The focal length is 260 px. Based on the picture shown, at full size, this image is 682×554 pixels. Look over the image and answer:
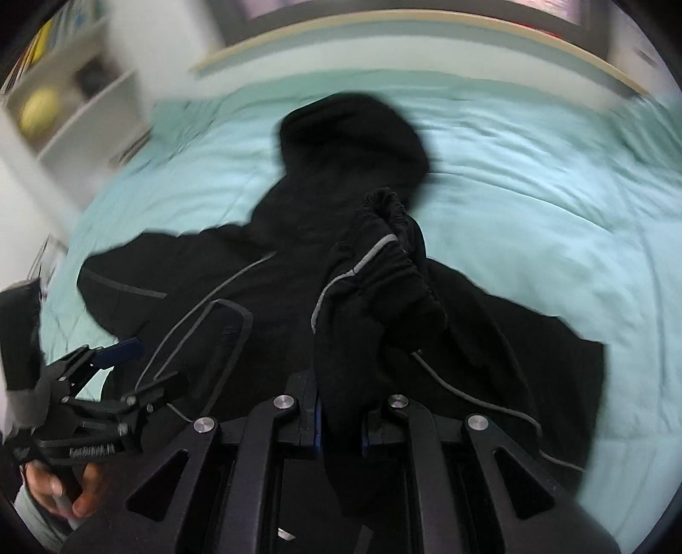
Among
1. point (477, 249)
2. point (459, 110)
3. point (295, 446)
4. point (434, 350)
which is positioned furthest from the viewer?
point (459, 110)

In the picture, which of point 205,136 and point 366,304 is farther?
point 205,136

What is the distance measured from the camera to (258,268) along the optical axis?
304 mm

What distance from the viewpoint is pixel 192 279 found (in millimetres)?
320

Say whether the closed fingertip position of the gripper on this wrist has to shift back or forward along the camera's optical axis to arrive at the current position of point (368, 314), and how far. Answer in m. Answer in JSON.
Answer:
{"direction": "back", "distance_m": 0.042}

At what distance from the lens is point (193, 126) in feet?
2.24

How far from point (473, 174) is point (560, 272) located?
0.19 metres

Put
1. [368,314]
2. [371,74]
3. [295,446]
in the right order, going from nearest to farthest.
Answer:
[295,446] → [368,314] → [371,74]

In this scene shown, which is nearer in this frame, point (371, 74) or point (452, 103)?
point (452, 103)

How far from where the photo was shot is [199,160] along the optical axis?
526 mm

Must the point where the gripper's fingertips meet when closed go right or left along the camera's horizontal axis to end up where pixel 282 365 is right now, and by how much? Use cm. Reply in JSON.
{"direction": "left", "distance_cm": 5.3}

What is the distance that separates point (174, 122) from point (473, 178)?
100.5 centimetres

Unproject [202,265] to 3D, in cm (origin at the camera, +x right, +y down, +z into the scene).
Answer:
(-19.1, -2.8, 32.8)

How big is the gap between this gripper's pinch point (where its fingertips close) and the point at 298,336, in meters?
0.12

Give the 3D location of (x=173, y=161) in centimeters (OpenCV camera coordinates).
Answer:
(-49.1, -36.5, 59.2)

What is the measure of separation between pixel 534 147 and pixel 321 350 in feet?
1.60

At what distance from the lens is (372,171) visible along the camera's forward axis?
320 millimetres

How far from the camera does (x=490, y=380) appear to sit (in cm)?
16.2

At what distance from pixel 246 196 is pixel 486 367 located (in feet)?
1.42

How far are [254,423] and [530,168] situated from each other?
1.507 feet

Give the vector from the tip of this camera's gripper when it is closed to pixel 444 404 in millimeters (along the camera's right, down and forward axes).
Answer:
(73, 48, 33)

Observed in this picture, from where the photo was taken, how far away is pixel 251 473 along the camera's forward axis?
0.150ft

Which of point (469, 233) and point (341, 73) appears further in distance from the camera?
point (341, 73)

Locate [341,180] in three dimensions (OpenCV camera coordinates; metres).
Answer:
(0.001, -0.138, 0.328)

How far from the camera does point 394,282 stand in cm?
8.6

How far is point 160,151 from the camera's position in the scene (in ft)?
2.16

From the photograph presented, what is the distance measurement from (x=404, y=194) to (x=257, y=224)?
19.8 cm
